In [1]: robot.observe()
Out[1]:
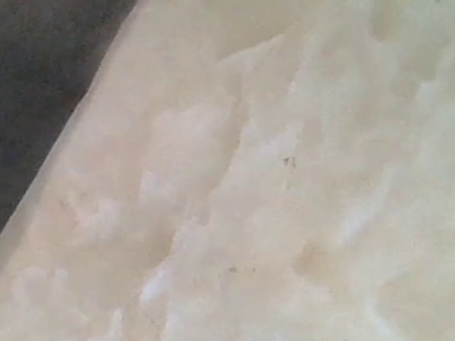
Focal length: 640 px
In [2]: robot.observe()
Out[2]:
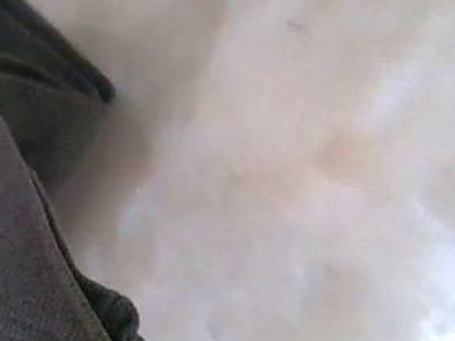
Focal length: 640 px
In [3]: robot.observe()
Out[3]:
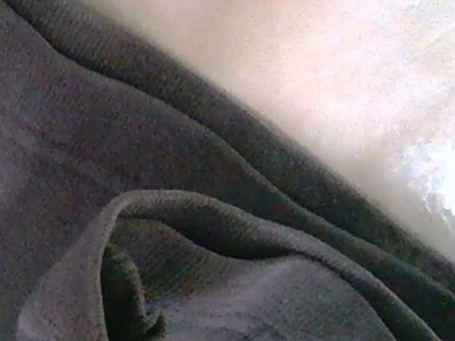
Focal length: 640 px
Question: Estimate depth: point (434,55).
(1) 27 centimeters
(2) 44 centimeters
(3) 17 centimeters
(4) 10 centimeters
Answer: (4)

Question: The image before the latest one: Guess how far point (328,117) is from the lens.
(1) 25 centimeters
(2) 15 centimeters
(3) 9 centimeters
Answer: (2)

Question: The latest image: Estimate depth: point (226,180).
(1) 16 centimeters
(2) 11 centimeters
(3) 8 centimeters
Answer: (2)

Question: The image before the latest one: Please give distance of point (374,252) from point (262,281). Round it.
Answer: 3 centimeters

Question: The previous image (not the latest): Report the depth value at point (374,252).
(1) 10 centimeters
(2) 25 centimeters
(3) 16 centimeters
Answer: (3)

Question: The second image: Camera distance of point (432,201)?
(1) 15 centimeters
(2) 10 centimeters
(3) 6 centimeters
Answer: (1)

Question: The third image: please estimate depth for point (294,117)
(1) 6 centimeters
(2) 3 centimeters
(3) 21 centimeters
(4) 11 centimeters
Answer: (4)

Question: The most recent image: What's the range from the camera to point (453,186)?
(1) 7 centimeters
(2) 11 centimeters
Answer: (2)

